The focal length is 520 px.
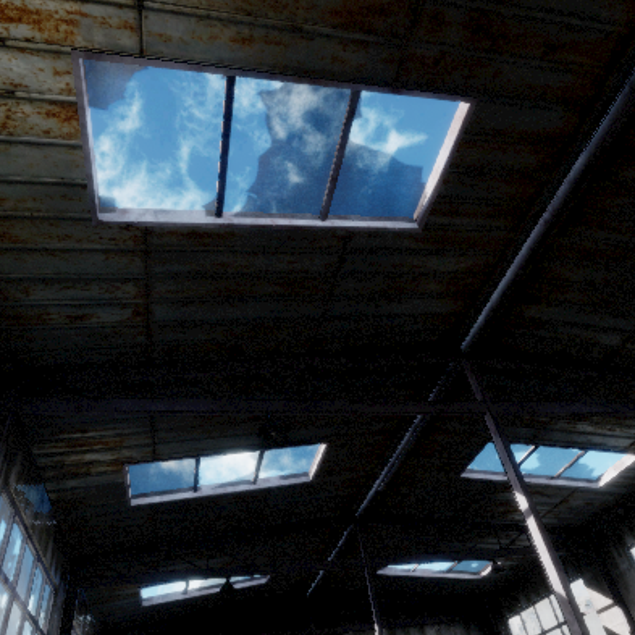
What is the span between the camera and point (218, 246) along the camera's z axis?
7.03 meters

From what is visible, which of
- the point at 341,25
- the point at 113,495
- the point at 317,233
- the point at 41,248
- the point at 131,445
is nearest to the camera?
the point at 341,25

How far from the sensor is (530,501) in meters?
8.06

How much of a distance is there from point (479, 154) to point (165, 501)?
10.1 metres

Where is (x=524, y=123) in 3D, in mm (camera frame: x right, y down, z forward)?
(2673, -2498, 6746)

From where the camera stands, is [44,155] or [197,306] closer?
[44,155]

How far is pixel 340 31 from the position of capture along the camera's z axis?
5.38m

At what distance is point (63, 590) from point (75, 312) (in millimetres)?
9001

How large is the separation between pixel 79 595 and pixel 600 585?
52.9ft

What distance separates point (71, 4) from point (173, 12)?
0.88 metres

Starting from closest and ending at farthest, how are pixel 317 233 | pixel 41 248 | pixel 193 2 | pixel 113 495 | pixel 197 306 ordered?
pixel 193 2 < pixel 41 248 < pixel 317 233 < pixel 197 306 < pixel 113 495

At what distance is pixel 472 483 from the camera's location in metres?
14.6

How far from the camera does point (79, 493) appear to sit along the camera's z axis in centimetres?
1098

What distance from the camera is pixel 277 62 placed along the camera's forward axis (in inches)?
215

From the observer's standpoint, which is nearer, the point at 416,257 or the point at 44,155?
the point at 44,155

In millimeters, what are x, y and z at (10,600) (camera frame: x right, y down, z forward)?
(-5291, 4882, 8789)

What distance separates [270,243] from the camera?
720 cm

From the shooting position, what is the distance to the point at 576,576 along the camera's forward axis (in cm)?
1768

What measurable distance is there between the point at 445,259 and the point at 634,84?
3.26 m

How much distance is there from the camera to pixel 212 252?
708 centimetres

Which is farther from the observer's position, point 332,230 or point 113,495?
point 113,495

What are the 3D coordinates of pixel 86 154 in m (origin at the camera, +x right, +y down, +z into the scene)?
(-2.51, -1.77, 5.64)

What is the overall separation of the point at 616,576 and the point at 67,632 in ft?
52.0
